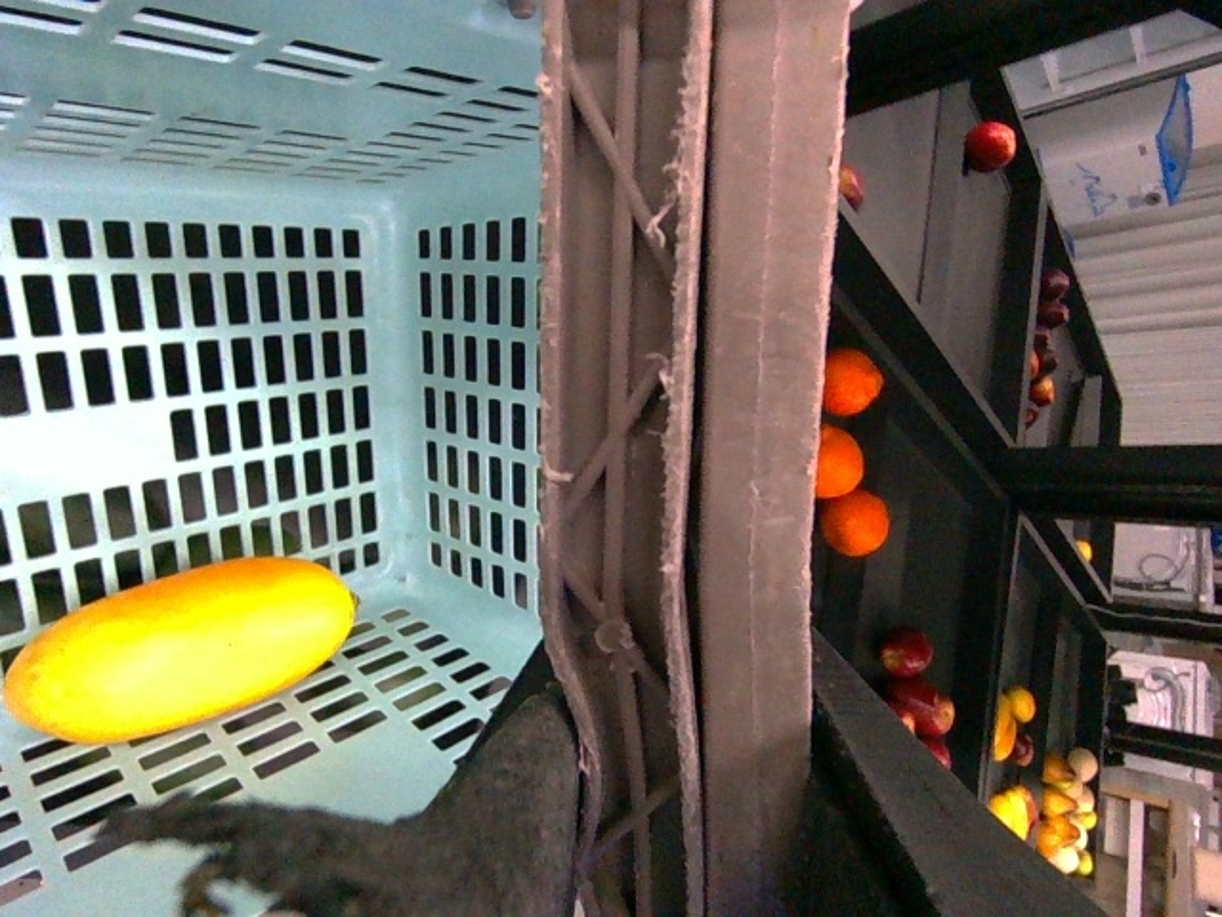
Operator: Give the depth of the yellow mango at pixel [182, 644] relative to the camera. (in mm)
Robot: I'd estimate 282 mm.
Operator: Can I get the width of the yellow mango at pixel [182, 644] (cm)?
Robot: About 5.7 cm.
